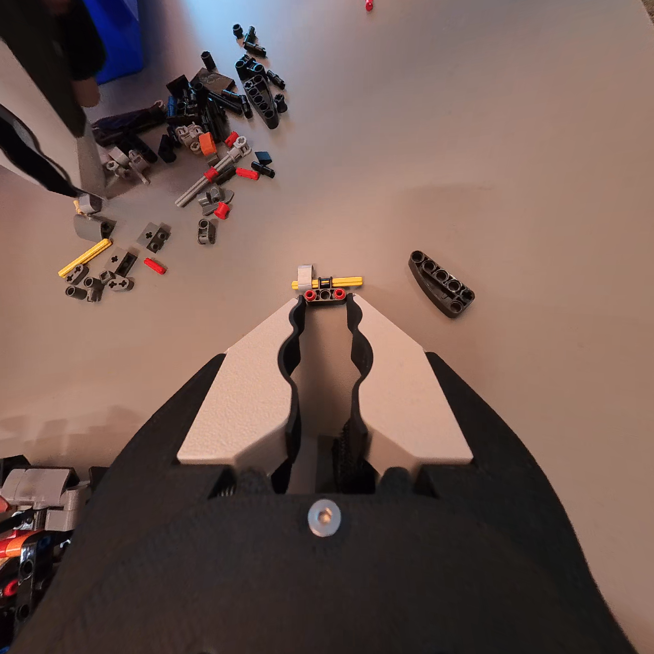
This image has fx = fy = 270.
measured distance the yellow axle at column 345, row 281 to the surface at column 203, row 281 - 89 mm
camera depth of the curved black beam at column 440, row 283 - 140 mm
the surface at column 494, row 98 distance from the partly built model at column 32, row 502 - 322 mm
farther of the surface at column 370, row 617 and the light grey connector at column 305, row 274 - the light grey connector at column 305, row 274
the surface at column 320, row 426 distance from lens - 141 mm
